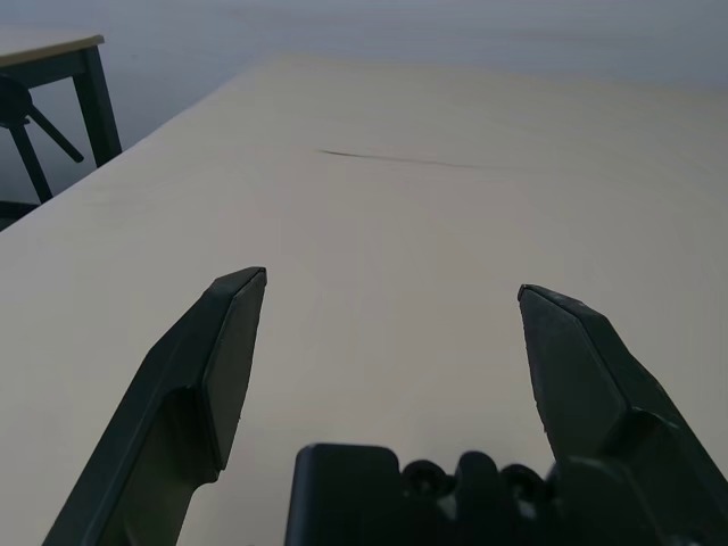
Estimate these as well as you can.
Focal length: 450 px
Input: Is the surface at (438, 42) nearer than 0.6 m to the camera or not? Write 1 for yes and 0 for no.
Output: 0
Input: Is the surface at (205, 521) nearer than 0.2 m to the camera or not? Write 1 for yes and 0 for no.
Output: 1
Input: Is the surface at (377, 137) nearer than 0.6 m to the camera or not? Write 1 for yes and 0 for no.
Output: 1
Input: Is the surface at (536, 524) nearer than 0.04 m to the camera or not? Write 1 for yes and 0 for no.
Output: 0
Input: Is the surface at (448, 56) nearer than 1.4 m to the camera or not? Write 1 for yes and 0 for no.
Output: 1
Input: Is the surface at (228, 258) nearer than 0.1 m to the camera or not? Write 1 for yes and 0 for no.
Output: 0
